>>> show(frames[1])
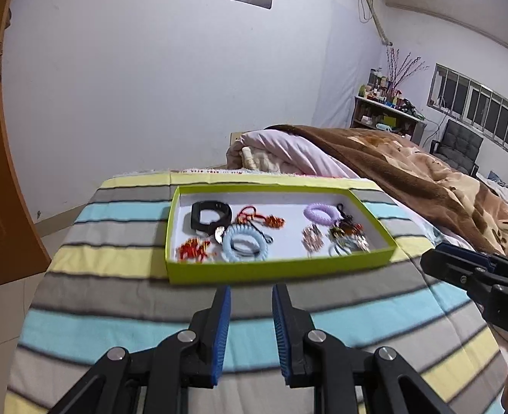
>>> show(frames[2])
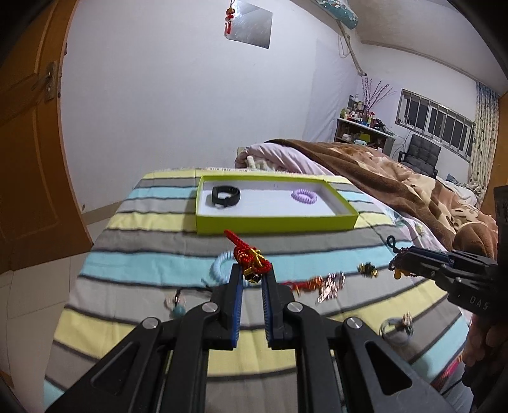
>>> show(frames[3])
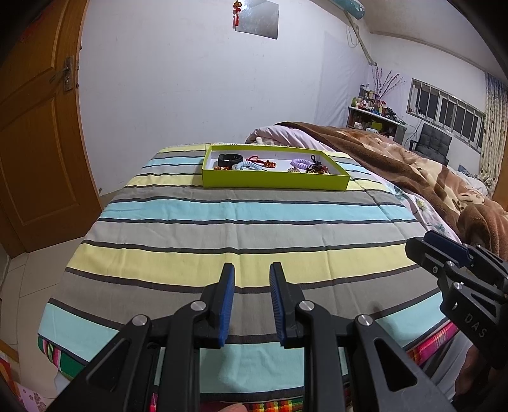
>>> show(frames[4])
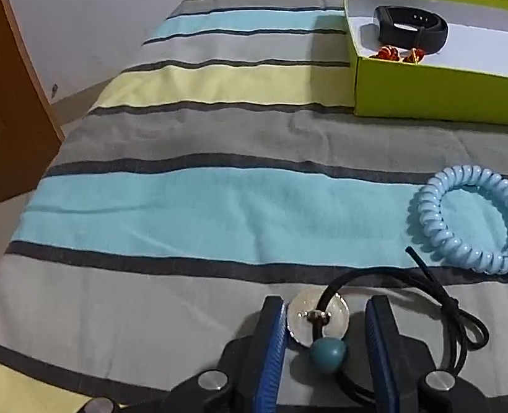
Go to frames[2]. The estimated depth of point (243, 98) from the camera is 125.9 cm.
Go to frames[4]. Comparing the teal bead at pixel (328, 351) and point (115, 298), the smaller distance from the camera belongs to the teal bead at pixel (328, 351).
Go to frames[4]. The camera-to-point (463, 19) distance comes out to 25.8 cm.
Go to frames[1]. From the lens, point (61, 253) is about 22.0 cm away.
